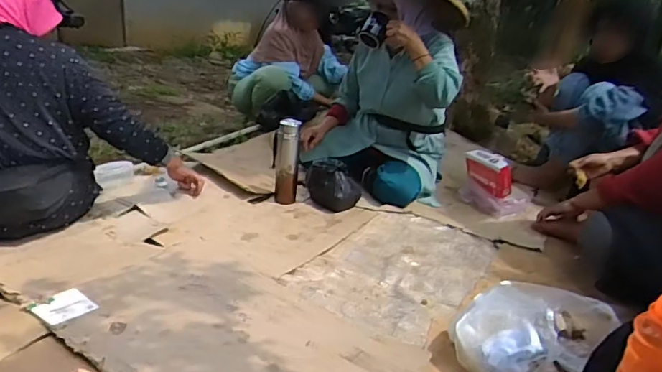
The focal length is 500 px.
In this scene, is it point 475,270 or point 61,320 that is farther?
point 475,270

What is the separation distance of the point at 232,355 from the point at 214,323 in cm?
12.4

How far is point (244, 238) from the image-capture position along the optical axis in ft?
5.091

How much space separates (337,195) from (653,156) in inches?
44.08

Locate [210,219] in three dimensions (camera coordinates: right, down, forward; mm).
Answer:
(-391, 108, 1632)

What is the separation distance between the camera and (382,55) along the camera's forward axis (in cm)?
208.1

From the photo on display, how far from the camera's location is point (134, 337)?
1.014 meters

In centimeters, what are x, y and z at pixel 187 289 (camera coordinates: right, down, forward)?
(-35.4, 25.3, 123.9)

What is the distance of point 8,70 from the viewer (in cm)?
133.3

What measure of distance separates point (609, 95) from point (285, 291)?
1756 millimetres

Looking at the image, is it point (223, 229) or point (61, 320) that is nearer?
point (61, 320)

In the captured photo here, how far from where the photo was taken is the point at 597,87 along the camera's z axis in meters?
2.299

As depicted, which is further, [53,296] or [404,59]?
[404,59]

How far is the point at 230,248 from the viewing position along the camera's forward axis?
1.461 m

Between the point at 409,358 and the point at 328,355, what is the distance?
0.170 metres

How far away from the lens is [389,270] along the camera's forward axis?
1.459m

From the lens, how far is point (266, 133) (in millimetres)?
2500

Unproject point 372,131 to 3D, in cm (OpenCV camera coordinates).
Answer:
(17.4, -23.2, 212.9)

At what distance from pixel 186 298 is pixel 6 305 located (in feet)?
1.216

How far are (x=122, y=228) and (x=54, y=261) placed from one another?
24.6 cm

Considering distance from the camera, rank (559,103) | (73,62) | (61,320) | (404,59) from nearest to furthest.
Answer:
1. (61,320)
2. (73,62)
3. (404,59)
4. (559,103)

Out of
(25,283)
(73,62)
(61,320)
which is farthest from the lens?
(73,62)

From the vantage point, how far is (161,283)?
4.098 ft
